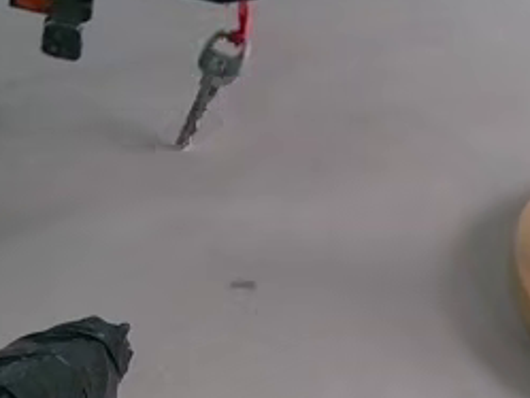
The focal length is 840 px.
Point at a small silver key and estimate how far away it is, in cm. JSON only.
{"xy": [224, 52], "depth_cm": 34.2}
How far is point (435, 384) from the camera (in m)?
0.253
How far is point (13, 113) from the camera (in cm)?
36.8
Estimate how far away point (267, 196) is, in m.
0.321
